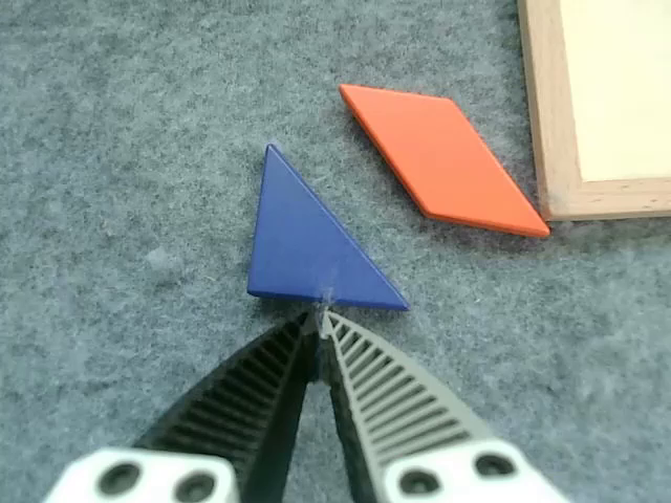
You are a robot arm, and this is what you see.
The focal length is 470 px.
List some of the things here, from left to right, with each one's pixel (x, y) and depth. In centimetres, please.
- blue triangle block: [301, 250], 13.4 cm
- orange parallelogram block: [428, 143], 13.5 cm
- wooden tray: [599, 71], 14.1 cm

